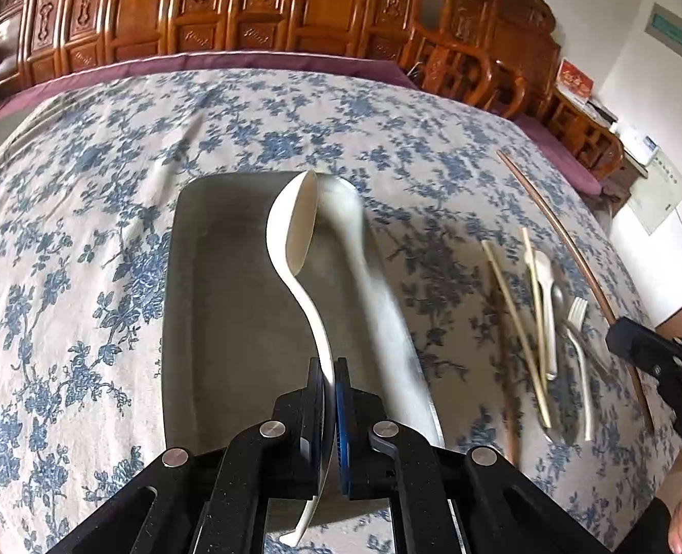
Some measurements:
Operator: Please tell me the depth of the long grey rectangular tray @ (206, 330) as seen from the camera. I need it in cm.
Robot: 18.6 cm
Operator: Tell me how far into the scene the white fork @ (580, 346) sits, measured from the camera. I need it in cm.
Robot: 25.1 cm
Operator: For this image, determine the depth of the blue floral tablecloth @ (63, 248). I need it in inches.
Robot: 7.4 in
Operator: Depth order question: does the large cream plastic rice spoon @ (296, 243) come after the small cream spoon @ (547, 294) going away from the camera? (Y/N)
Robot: N
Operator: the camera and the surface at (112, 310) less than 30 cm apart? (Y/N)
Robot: Y
